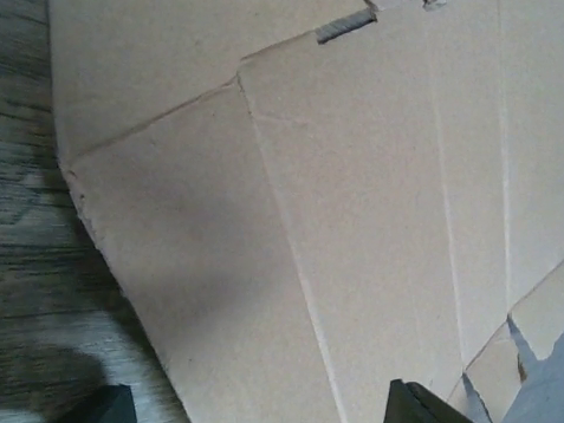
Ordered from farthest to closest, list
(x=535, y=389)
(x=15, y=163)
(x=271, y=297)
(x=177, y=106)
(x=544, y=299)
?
(x=535, y=389)
(x=544, y=299)
(x=271, y=297)
(x=177, y=106)
(x=15, y=163)

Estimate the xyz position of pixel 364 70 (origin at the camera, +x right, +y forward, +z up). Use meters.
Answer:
(0.025, 0.146, 0.043)

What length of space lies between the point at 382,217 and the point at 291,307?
5.1 cm

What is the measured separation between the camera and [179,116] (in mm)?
99

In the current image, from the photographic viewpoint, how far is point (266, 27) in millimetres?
115

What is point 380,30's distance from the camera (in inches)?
5.89

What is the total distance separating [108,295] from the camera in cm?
9.0

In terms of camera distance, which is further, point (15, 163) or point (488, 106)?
point (488, 106)

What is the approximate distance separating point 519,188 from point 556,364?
9.13 inches

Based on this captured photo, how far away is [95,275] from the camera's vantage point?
88 millimetres

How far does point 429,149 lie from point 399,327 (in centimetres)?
7.0

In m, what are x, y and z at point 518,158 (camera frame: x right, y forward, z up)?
(0.121, 0.245, 0.027)

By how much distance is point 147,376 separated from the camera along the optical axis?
9.8cm

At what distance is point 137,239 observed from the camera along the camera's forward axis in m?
0.094

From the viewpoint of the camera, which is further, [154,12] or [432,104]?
[432,104]

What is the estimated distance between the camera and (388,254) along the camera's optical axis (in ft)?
0.553

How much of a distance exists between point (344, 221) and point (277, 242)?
3.1cm

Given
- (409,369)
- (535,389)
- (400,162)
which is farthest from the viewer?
(535,389)

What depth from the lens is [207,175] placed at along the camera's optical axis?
0.105 m

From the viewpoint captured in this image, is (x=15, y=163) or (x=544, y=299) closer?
(x=15, y=163)

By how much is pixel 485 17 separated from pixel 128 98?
6.86 inches

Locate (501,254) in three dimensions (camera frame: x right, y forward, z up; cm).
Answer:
(11.7, 25.2, -2.3)
